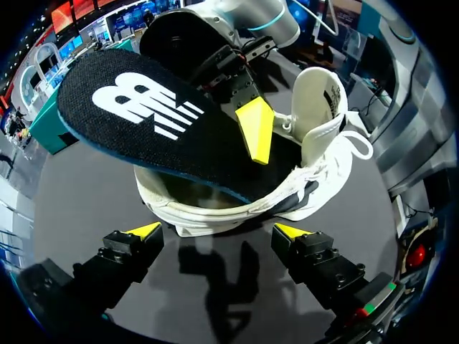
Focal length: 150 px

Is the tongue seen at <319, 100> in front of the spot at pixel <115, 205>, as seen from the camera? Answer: yep
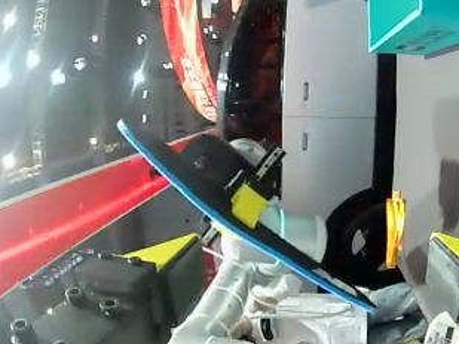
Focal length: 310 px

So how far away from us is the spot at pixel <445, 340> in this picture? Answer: 203 mm
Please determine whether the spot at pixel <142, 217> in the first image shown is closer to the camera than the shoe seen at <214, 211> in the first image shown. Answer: nope
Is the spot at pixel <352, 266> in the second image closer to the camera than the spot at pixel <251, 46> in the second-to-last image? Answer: nope
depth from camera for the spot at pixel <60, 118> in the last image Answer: 5117 mm
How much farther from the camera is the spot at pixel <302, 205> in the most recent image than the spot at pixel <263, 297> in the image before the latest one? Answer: 2659 mm
